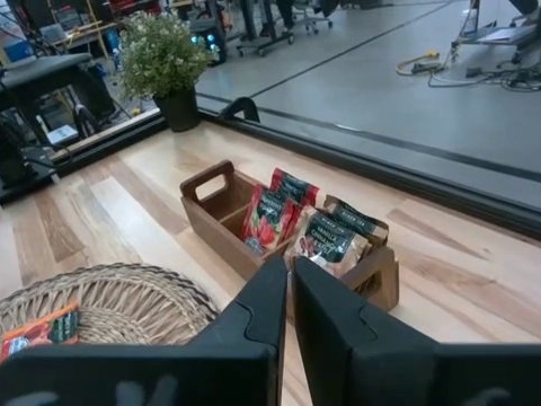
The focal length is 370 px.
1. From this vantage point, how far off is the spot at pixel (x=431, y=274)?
about 0.322 metres
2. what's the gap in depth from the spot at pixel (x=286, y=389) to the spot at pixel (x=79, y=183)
about 0.378 metres
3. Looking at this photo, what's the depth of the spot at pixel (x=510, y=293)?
about 0.291 metres
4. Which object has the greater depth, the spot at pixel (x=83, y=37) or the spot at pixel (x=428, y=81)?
the spot at pixel (x=83, y=37)
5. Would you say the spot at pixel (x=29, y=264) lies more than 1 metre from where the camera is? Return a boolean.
false
